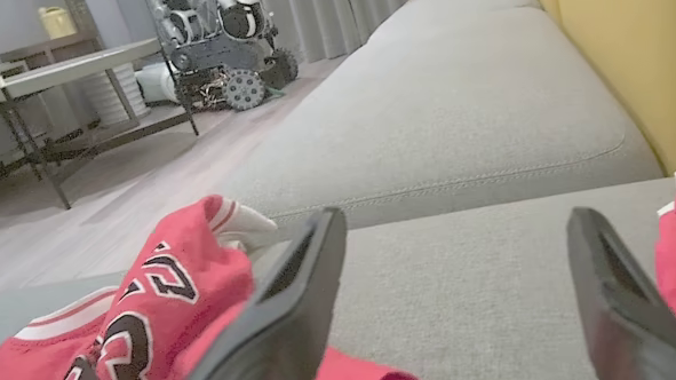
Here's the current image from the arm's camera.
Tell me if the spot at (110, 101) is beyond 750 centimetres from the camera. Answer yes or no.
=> No
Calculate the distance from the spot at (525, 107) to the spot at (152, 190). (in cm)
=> 167.0 centimetres
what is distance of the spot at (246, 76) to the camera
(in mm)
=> 2976 millimetres
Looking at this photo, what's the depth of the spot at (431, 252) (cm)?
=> 37.6 centimetres
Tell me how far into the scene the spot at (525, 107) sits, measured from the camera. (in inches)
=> 26.5 inches
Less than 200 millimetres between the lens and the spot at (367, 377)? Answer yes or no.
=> No
